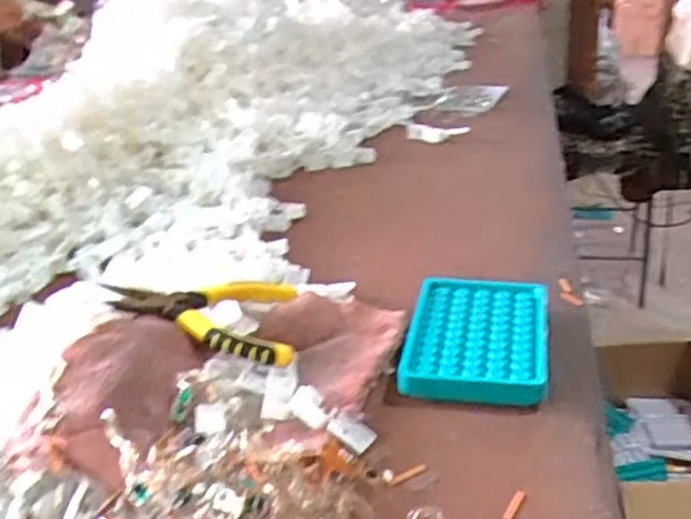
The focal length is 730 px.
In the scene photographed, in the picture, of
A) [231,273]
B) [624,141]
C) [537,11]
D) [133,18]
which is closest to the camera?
[231,273]

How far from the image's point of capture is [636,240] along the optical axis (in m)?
1.96

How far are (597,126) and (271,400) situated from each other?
1504mm

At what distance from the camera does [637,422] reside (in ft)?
4.73

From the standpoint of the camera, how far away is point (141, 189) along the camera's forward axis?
33.23 inches

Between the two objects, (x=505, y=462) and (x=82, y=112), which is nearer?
(x=505, y=462)

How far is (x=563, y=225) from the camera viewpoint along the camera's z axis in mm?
978

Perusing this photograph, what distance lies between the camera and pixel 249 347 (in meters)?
0.52

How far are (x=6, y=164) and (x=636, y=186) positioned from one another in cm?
148.8

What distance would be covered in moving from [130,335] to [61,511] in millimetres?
127

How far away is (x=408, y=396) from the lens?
50.0 centimetres

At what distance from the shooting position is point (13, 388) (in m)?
0.49

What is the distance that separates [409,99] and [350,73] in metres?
0.11

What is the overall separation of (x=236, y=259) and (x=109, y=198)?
221 mm

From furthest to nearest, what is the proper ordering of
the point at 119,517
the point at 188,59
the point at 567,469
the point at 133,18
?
the point at 133,18 > the point at 188,59 > the point at 567,469 > the point at 119,517

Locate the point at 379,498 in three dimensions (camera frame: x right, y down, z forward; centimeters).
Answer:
(1.8, 12.5, 38.3)

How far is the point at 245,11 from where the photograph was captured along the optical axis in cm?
115.4

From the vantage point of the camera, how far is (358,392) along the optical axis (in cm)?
49.5

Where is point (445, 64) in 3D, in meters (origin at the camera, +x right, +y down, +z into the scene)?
(0.180, -0.349, 1.318)

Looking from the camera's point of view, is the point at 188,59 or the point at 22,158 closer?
the point at 22,158

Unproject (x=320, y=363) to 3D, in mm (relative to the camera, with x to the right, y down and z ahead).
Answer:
(-18, 75, 529)

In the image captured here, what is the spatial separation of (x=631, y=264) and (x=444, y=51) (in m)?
0.92
